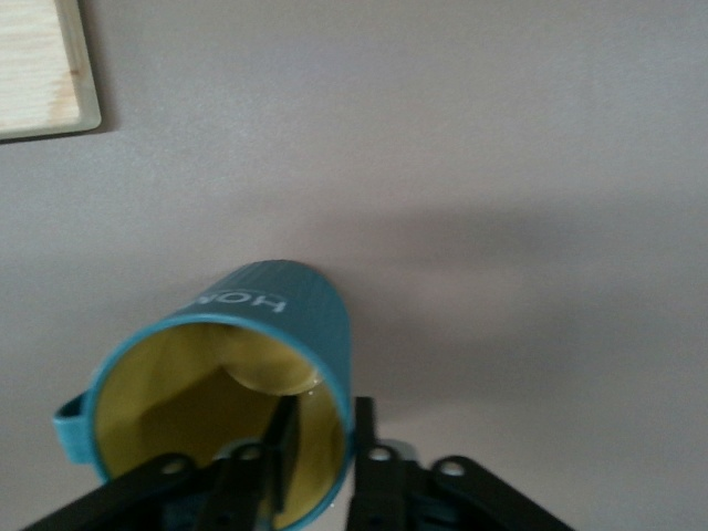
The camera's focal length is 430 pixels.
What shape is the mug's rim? Round
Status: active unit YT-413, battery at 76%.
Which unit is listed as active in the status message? The active unit is YT-413.
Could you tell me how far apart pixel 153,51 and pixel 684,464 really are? 36 cm.
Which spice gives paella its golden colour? Saffron
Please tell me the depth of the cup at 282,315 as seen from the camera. 14 cm.
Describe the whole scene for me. A blue mug with a yellow inside is tilted over a plain grey surface, with one black gripper finger reaching into it and another just outside. Part of a pale wooden piece with a rounded corner shows at the top left. Soft shadows fall across the surface to the right of the mug.
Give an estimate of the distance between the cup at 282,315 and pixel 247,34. 14 cm.
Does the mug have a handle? Yes, it does.
